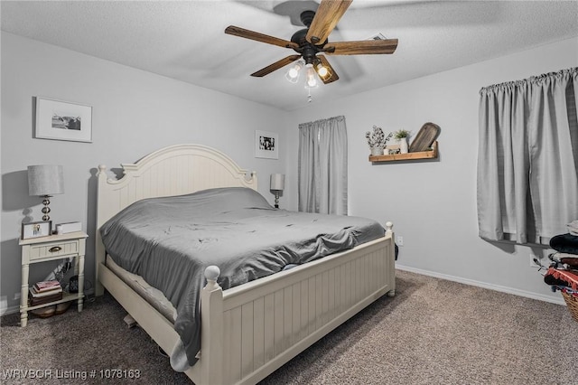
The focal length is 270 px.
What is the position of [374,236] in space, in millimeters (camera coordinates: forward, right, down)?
(2463, 777, 399)

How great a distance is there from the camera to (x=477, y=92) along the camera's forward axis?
9.39ft

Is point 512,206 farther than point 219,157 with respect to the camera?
No

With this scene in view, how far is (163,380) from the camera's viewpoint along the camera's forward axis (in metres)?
1.46

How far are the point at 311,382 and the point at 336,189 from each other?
2.81 metres

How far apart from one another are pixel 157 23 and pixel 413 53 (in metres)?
2.32

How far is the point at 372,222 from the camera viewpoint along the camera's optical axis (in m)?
2.52

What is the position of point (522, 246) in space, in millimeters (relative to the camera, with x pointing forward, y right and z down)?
(2635, 2274, 523)

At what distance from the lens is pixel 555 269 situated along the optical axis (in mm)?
1919

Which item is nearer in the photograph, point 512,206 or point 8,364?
point 8,364

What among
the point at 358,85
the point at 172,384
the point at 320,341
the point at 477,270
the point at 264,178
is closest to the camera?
the point at 172,384

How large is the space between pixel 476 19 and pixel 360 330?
2540 millimetres

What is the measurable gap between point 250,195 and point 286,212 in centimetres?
61

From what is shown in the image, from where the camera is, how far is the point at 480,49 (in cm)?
256

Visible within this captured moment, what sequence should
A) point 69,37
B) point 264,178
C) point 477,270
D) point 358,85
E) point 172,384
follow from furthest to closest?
point 264,178 → point 358,85 → point 477,270 → point 69,37 → point 172,384

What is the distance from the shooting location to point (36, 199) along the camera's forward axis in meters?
2.41

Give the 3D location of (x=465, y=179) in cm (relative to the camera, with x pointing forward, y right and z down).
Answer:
(296, 193, -14)

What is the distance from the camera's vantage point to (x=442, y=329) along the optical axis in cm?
200

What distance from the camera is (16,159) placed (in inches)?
91.4

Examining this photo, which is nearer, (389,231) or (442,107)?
(389,231)

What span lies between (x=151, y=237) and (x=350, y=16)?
85.6 inches

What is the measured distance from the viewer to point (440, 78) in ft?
10.2

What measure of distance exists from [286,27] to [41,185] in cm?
234
